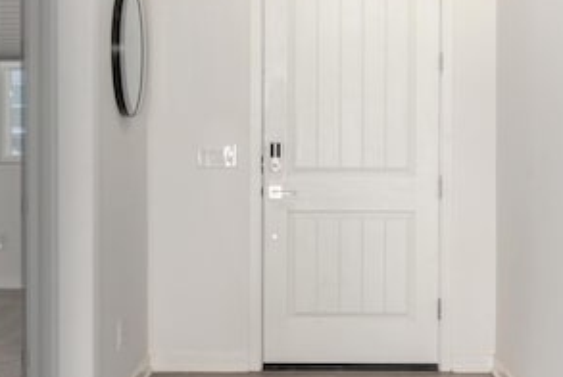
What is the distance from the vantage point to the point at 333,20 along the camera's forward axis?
460 cm

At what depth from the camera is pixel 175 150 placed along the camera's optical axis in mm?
4648

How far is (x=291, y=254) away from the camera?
15.4 feet

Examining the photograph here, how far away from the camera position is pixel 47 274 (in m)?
3.54

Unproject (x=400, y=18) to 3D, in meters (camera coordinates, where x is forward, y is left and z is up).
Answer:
(4.59, -0.58, 0.83)

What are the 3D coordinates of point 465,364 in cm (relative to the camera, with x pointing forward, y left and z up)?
(467, -90, -85)

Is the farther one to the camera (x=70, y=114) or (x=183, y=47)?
(x=183, y=47)

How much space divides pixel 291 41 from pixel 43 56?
145cm

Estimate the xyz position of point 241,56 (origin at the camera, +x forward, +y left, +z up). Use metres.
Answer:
(4.62, 0.20, 0.64)

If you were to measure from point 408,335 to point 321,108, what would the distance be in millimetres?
1186

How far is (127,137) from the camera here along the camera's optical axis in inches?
162

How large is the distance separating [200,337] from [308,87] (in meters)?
1.33

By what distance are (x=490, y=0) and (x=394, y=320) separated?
1.62 meters

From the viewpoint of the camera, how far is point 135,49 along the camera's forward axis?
4.16 m

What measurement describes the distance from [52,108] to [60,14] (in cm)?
34

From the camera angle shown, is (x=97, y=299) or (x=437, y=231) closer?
(x=97, y=299)

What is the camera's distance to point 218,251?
4.68 m

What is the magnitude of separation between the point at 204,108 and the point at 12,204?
280cm

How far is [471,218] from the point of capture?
182 inches

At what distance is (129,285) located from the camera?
4226mm

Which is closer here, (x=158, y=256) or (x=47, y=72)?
(x=47, y=72)
